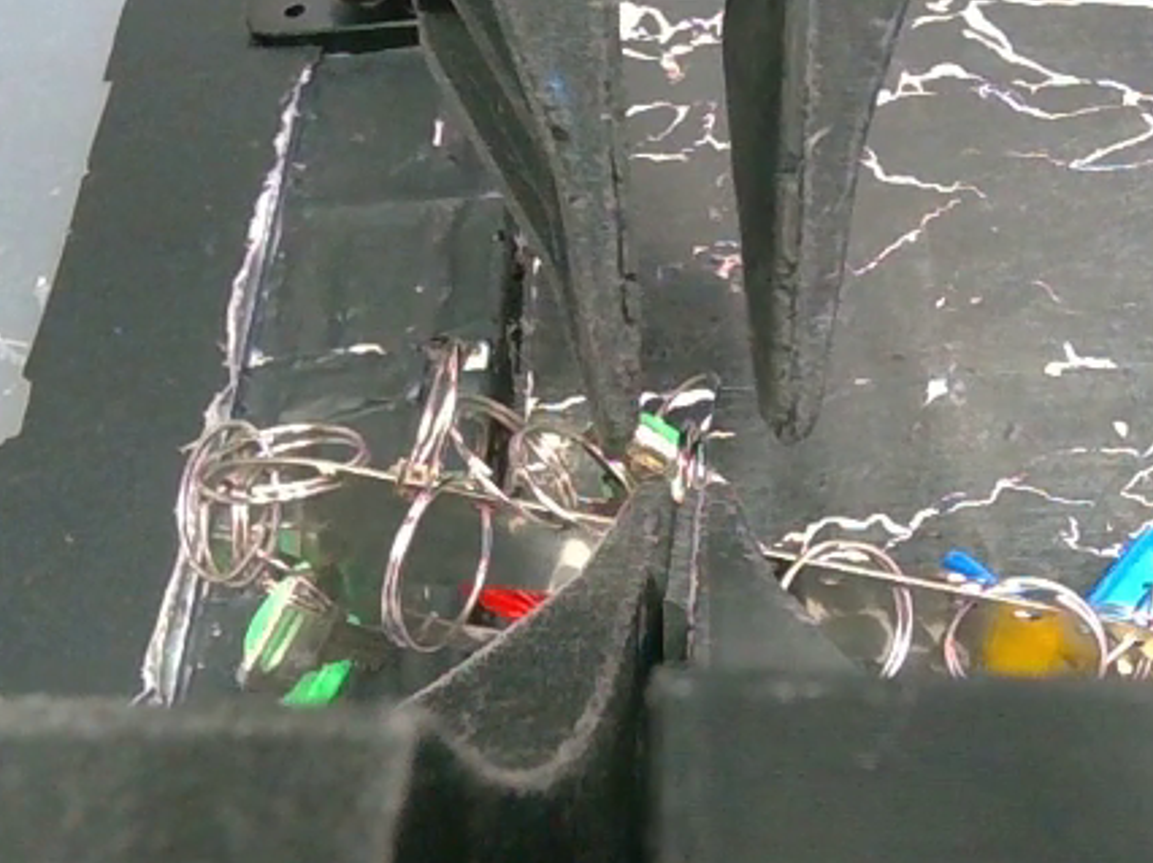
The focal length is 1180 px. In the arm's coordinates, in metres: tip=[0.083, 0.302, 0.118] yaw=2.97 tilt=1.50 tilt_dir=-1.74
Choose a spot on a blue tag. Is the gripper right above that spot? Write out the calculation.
Blue tag: pixel (1148, 572)
Where the gripper would land: (722, 759)
Error right in the picture ≈ 0.089 m
Error up in the picture ≈ 0.034 m
Picture right, in the arm's axes = (cos(yaw), sin(yaw)) = (cos(2.97), sin(2.97)) = (-0.985, 0.171)
Picture up, in the arm's axes = (-sin(yaw), cos(yaw)) = (-0.171, -0.985)
Move = error right * picture right + error up * picture up = 0.089 * (-0.985, 0.171) + 0.034 * (-0.171, -0.985) = (-0.093, -0.018) m
New position = tip + move = (0.083, 0.302) + (-0.093, -0.018) = (-0.010, 0.284) m
Length of the move = sqrt((-0.093)^2 + (-0.018)^2) = 0.095 m
Lined up (within 0.02 m)? 0.095 >= 0.02, so no
